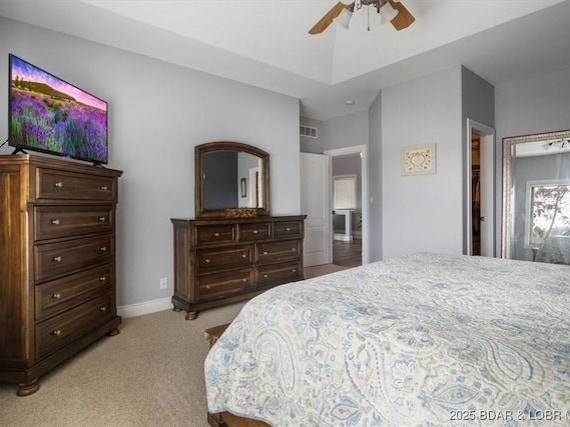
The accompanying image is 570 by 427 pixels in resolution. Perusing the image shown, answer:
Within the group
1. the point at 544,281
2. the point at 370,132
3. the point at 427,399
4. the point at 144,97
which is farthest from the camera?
the point at 370,132

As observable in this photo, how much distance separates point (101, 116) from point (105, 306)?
5.26 feet

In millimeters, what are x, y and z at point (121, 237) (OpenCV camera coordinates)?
(-1605, 237, 3024)

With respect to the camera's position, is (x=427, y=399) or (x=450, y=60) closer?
(x=427, y=399)

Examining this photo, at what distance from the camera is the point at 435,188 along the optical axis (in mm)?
3811

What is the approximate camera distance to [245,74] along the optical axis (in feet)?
12.1

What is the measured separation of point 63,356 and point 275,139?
328cm

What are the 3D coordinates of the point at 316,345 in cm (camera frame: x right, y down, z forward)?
(10, 44, 106)

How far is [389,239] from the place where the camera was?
4.28 meters

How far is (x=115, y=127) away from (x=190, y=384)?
2.40 m

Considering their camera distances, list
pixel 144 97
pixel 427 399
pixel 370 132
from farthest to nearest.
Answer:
1. pixel 370 132
2. pixel 144 97
3. pixel 427 399

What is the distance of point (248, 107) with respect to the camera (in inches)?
157

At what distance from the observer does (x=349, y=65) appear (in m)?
3.81

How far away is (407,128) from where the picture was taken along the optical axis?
4055mm

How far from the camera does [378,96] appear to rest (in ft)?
14.9

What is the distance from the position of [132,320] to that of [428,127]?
12.7ft

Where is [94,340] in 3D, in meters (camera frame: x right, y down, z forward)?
(-1.45, 0.97, 2.33)

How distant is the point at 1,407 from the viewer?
1.67m

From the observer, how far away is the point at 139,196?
3126 millimetres

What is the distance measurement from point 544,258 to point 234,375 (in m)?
4.23

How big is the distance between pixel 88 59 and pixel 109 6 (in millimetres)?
651

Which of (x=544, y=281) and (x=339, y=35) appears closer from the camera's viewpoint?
(x=544, y=281)

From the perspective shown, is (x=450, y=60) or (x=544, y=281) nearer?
(x=544, y=281)
